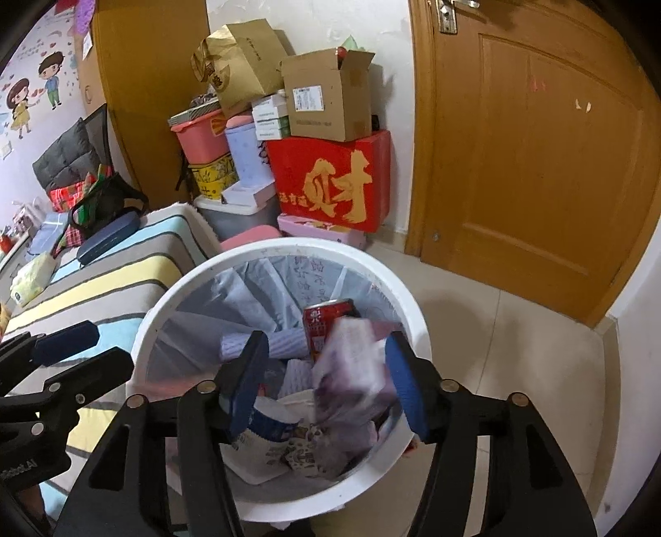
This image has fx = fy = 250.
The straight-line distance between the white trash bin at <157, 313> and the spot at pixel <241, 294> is 0.095 meters.
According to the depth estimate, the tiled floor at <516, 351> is 0.596 meters from the camera.
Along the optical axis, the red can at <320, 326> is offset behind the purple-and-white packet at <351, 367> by 0.075 meters.
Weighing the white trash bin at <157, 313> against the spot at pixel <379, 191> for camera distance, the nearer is the white trash bin at <157, 313>.
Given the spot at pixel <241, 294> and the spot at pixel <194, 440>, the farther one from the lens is the spot at pixel <241, 294>.
